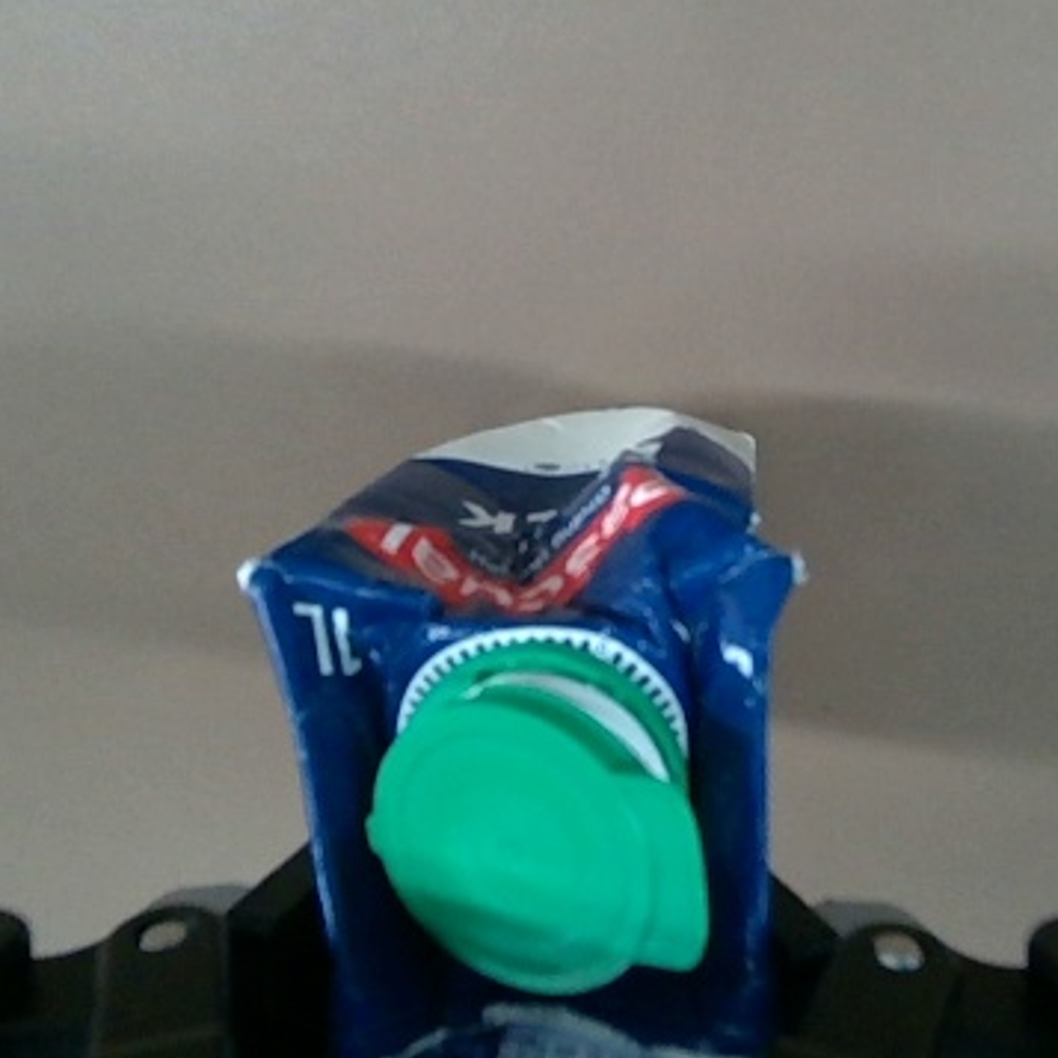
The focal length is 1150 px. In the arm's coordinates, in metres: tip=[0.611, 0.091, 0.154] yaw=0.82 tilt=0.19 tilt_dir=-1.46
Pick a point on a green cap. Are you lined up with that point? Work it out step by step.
Green cap: at (531, 822)
Where the gripper would land: (646, 489)
Gap right in the image ≈ 0.009 m (as if seen from straight overhead; perspective puts the point's pixel left of the landing spot)
Gap up in the image ≈ 0.040 m (as if seen from straight overhead; perspective puts the point's pixel below the landing spot)
Image right, in the arm's axes = (cos(yaw), sin(yaw)) = (cos(0.82), sin(0.82)) = (0.682, 0.731)
Image up, in the arm's axes = (-sin(yaw), cos(yaw)) = (-0.731, 0.682)
Move = gap right × image right + gap up × image up = 0.009 × (0.682, 0.731) + 0.040 × (-0.731, 0.682) = (-0.023, 0.034) m
Goal = tip + move = (0.611, 0.091) + (-0.023, 0.034) = (0.588, 0.125) m
Length of the move = √((-0.023)² + 0.034²) = 0.041 m
Lined up (within 0.02 m)? 0.041 ≥ 0.02, so no
